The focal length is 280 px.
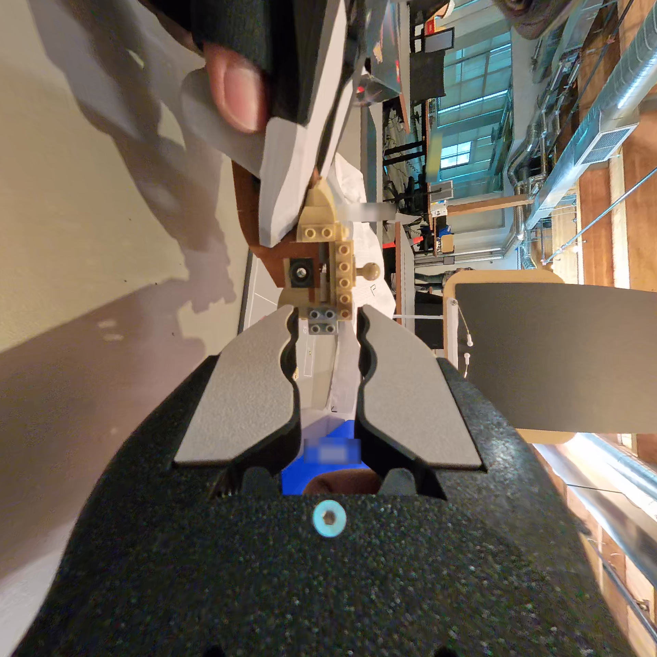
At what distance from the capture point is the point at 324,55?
0.096 metres

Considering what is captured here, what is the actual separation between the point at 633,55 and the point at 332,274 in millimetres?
4473

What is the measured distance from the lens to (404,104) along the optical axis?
85.98 inches

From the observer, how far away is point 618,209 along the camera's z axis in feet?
12.135

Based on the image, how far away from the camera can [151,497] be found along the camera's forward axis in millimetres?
56

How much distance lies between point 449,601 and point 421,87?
11.839ft

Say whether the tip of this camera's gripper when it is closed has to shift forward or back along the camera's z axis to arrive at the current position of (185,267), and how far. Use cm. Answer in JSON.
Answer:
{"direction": "forward", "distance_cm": 2.4}

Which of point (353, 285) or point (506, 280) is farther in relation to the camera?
point (506, 280)

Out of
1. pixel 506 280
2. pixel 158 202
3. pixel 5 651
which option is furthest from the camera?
pixel 506 280

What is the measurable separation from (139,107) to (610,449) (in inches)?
193.28

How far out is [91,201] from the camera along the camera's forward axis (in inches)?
4.90

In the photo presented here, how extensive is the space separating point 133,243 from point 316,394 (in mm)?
243

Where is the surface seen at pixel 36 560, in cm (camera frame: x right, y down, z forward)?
(-11.2, 8.9, 10.6)

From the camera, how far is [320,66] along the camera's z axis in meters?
0.096

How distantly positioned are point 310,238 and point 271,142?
1.60 inches

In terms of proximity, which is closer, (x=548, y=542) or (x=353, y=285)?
(x=548, y=542)

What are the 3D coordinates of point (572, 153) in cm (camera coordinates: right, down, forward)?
(334.8, -239.2, 377.5)

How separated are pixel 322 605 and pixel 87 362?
0.136 m

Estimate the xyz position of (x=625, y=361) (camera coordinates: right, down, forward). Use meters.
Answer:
(0.582, 0.064, 0.540)

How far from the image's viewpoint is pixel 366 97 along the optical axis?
39.6 cm

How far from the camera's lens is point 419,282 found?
11.385 ft

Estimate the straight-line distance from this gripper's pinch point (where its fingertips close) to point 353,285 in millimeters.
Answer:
19

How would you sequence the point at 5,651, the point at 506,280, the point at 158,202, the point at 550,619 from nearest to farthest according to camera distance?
the point at 550,619, the point at 5,651, the point at 158,202, the point at 506,280

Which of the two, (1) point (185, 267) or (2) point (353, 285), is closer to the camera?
(2) point (353, 285)

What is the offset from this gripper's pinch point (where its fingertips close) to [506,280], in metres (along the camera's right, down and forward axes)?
(0.366, -0.090, 0.423)

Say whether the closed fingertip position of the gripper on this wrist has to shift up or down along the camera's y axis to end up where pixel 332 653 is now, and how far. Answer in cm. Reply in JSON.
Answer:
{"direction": "down", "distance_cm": 5.3}

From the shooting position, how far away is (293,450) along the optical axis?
7.5cm
